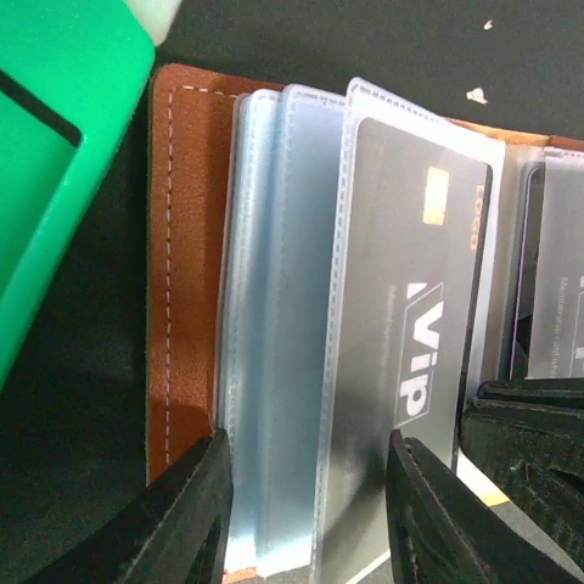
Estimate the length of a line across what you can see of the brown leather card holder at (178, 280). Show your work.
True size ≈ 6.9 cm
Edges: (146, 433), (219, 73)
Apparent size = sqrt((219 - 146)^2 + (433 - 73)^2) = 367 px
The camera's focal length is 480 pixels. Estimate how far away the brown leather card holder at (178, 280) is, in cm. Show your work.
Depth = focal length * true size / apparent size = 480 * 6.9 / 367 = 9.0 cm
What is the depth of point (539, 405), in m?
0.114
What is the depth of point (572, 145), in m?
0.133
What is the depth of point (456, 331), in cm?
11.1
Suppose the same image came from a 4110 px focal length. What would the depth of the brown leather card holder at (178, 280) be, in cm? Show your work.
Depth = focal length * true size / apparent size = 4110 * 6.9 / 367 = 77.3 cm
